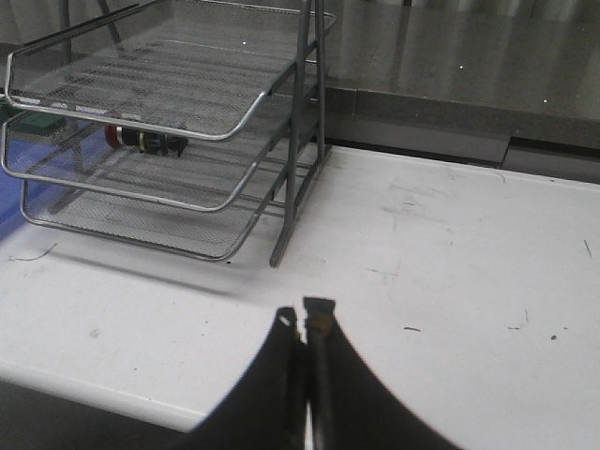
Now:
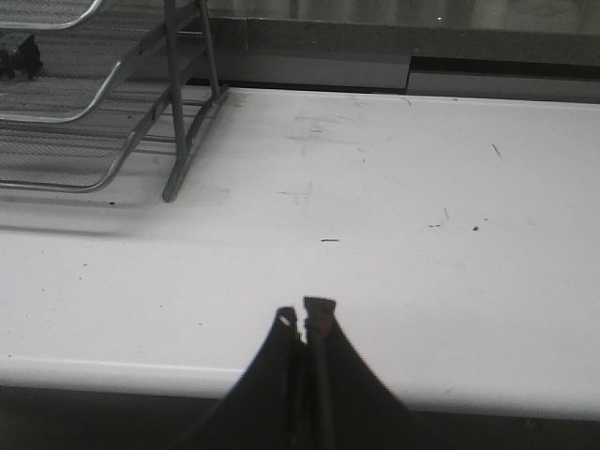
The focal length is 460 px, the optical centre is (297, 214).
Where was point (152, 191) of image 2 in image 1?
[260, 254]
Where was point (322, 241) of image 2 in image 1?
[404, 329]
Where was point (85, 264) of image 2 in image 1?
[206, 322]
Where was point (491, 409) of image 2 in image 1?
out of view
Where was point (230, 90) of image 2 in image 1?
[332, 149]
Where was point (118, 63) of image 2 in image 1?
[254, 164]
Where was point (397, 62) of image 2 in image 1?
[497, 138]
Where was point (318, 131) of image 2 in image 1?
[410, 204]
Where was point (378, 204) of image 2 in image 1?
[460, 296]
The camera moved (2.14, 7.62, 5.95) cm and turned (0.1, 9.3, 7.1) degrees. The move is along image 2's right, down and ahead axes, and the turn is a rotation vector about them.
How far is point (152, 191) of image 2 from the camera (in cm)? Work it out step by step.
Match in image 1: (260, 254)
Lens distortion: small
Corrected for the turn = (260, 254) rotated by (-0.1, -9.3, -7.1) degrees = (189, 265)
Disparity in y = 265 - 191 = 74 px
Pixels from centre = 265 - 214 = 51 px
Depth = (focal length * move down - pixels from centre * move ahead) / disparity = (460 * 7.62 - 51 * 5.95) / 74 = (3505.2 - 303.45) / 74 = 3201.75 / 74 = 43.3 cm
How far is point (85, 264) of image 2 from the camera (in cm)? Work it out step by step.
Match in image 1: (206, 322)
Lens distortion: small
Corrected for the turn = (206, 322) rotated by (-0.1, -9.3, -7.1) degrees = (140, 343)
Disparity in y = 343 - 264 = 79 px
Pixels from centre = 343 - 214 = 129 px
Depth = (focal length * move down - pixels from centre * move ahead) / disparity = (460 * 7.62 - 129 * 5.95) / 79 = (3505.2 - 767.55) / 79 = 2737.65 / 79 = 34.7 cm
